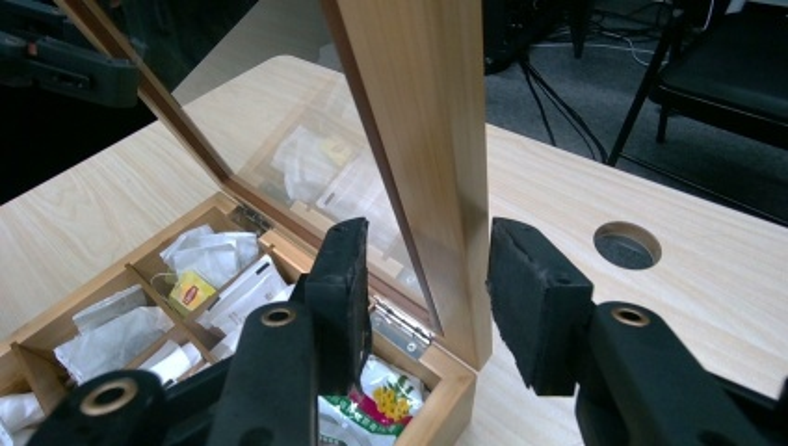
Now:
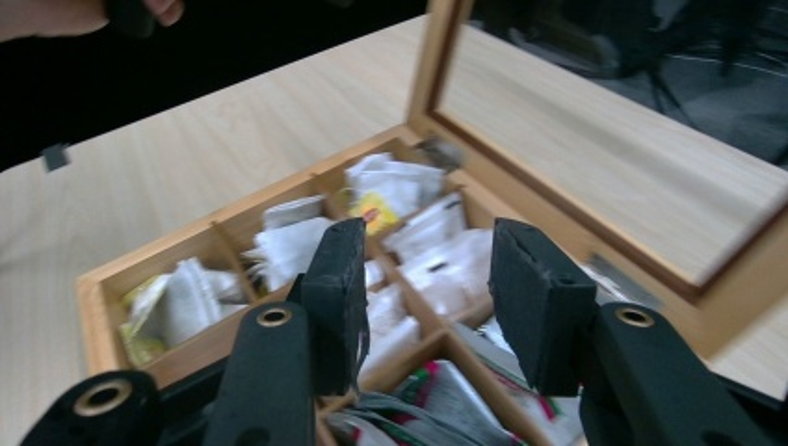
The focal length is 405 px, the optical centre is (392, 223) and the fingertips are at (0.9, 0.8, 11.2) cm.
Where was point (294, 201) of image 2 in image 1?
[107, 298]
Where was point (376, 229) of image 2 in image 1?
[194, 308]
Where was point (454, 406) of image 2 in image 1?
out of view
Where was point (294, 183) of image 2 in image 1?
[109, 277]
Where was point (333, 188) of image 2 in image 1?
[149, 275]
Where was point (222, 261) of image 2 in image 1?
[24, 383]
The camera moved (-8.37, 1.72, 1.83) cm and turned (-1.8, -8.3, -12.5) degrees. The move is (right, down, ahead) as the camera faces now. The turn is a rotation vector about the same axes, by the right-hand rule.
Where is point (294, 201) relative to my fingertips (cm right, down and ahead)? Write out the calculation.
Same point in image 1: (107, 298)
Lens distortion: small
With the camera's turn undone = (107, 298) rotated by (1.8, 8.3, 12.5) degrees = (180, 227)
Shift in x = 180 - 294 = -114 px
Pixels from centre = 180 - 392 = -212 px
Depth = (focal length * move right - pixels from centre * move ahead) / shift = (405 * (-8.37) - (-212) * 1.83) / (-114) = (-3389.85 - (-387.96)) / (-114) = -3001.89 / (-114) = 26.3 cm
Right of the camera = (x - centre x) * depth / focal length = (294 - 392) * 26.3 / 405 = -6.4 cm
Down from the camera = (y - centre y) * depth / focal length = (201 - 223) * 26.3 / 405 = -1.4 cm
Offset = (right, down, depth) - fingertips = (-6.4, -1.4, 26.3) - (0.9, 0.8, 11.2) = (-7.3, -2.2, 15.1) cm
Between the fingers? no
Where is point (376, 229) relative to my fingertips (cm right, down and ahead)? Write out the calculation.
Same point in image 1: (194, 308)
Lens distortion: small
With the camera's turn undone = (194, 308) rotated by (1.8, 8.3, 12.5) degrees = (251, 254)
Shift in x = 251 - 376 = -125 px
Pixels from centre = 251 - 392 = -141 px
Depth = (focal length * move right - pixels from centre * move ahead) / shift = (405 * (-8.37) - (-141) * 1.83) / (-125) = (-3389.85 - (-258.03)) / (-125) = -3131.82 / (-125) = 25.1 cm
Right of the camera = (x - centre x) * depth / focal length = (376 - 392) * 25.1 / 405 = -1.0 cm
Down from the camera = (y - centre y) * depth / focal length = (229 - 223) * 25.1 / 405 = 0.4 cm
Offset = (right, down, depth) - fingertips = (-1.0, 0.4, 25.1) - (0.9, 0.8, 11.2) = (-1.9, -0.4, 13.9) cm
Between the fingers? no
